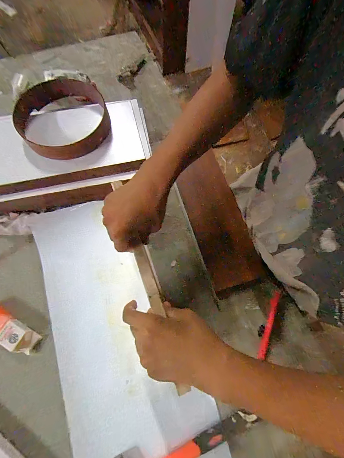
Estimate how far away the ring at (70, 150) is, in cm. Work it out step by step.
Opposite edges: (12, 119), (110, 119)
True span ≈ 22.3 cm
Span in the image = 110 - 12 = 98 px
Focal length ≈ 210 px
Depth = focal length * true span / span in the image = 210 * 22.3 / 98 = 47.8 cm
